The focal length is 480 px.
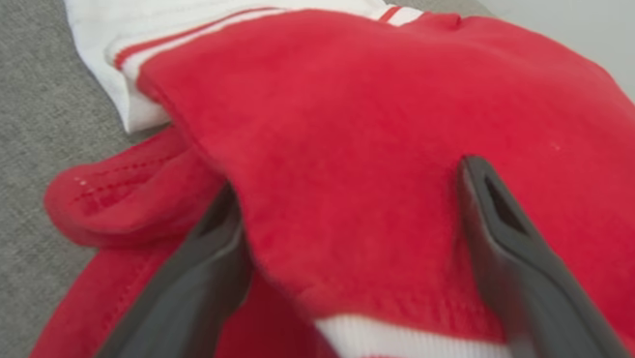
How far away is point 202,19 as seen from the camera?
0.176m

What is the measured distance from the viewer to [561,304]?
0.068 meters

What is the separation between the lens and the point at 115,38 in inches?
6.52

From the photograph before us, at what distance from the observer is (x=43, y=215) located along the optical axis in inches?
5.42

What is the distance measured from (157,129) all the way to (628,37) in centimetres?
41.8

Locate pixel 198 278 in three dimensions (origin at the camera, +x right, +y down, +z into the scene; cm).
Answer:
(-1.8, 1.5, 8.0)

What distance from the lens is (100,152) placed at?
0.490 ft

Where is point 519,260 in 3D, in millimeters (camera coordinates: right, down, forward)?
(33, 13, 76)

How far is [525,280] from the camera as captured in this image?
0.238 feet

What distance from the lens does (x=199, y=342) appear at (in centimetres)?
7.7

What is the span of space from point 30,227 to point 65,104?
0.129ft

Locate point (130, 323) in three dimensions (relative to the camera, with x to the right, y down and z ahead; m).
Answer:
(-0.026, 0.020, 0.073)

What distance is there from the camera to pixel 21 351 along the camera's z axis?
0.124 meters

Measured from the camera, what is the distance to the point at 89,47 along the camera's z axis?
0.529ft
